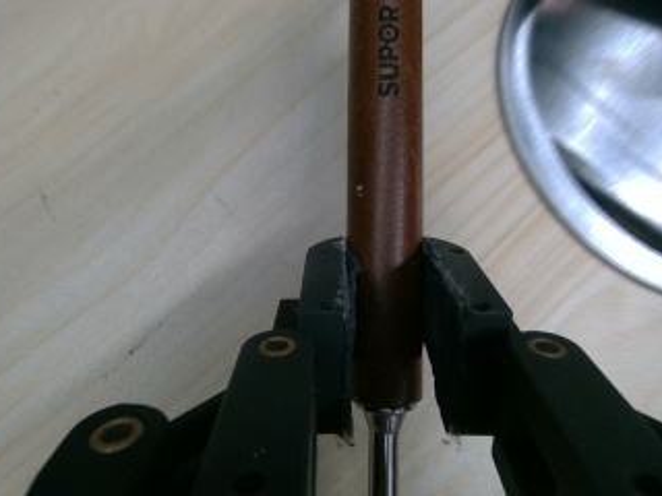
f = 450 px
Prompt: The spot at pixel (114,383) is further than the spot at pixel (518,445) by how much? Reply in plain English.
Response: How much farther the spot at pixel (114,383) is than the spot at pixel (518,445) from the camera: 55 millimetres.

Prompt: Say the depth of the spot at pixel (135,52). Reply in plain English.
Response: Looking through the camera, the spot at pixel (135,52) is about 143 millimetres away.

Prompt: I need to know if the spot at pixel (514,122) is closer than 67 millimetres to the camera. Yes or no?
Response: No

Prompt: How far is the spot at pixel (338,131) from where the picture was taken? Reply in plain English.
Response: In this image, the depth of the spot at pixel (338,131) is roughly 140 millimetres.

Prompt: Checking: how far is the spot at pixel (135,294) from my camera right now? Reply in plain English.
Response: The depth of the spot at pixel (135,294) is 129 millimetres.

